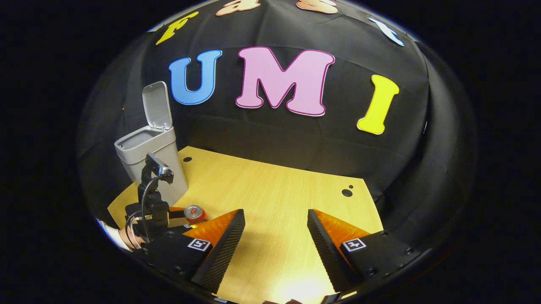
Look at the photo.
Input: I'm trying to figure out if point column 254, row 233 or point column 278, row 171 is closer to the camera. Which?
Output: point column 254, row 233
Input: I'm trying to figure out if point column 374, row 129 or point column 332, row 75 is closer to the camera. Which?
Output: point column 332, row 75
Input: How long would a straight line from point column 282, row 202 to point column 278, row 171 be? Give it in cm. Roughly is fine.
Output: 20 centimetres
